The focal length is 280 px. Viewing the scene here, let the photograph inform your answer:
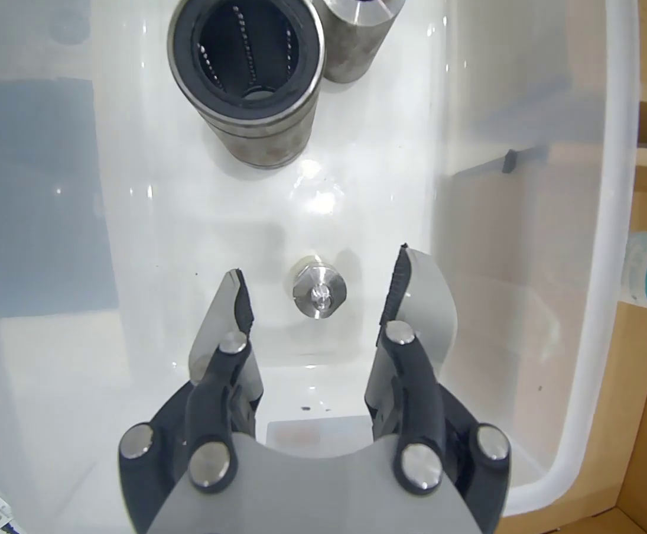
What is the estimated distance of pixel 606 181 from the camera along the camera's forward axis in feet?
0.270

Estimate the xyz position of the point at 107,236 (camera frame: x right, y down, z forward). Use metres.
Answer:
(-0.123, -0.017, 0.158)

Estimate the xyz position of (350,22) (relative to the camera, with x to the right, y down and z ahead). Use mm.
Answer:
(10, -98, 109)

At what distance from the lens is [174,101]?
152 millimetres

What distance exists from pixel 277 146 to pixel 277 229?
2.20 inches

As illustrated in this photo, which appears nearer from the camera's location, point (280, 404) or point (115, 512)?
point (115, 512)

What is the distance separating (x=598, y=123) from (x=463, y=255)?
8.5cm

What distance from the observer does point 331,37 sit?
0.122m

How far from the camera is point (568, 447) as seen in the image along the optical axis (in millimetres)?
96

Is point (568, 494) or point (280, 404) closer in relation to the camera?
point (280, 404)

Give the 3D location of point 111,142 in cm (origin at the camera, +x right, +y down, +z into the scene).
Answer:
(-11.5, -6.7, 15.0)

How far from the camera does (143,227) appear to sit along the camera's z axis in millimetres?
160

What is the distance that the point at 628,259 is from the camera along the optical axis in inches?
5.11

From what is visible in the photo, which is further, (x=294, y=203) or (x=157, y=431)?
(x=294, y=203)

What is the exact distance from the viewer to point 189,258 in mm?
165

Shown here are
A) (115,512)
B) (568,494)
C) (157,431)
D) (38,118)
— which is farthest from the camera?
(568,494)

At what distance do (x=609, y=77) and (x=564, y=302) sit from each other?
0.245 feet

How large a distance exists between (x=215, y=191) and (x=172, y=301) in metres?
0.070

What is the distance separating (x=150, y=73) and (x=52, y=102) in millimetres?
53

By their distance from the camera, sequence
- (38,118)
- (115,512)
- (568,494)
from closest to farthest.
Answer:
(115,512)
(38,118)
(568,494)

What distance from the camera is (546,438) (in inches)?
4.05

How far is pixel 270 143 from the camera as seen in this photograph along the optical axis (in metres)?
0.115

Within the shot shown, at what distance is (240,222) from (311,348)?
3.52 inches
